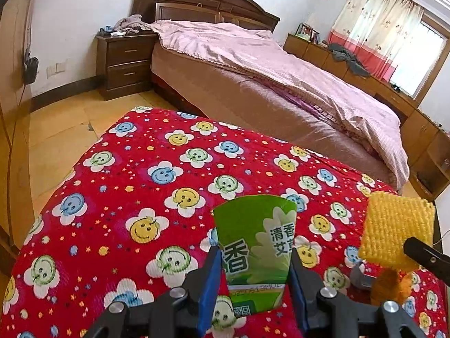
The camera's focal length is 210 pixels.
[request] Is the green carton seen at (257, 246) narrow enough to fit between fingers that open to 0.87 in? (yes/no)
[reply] No
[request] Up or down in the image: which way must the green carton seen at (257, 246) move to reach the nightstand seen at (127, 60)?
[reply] Up
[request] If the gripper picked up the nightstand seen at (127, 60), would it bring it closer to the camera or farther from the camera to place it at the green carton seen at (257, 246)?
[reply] Closer
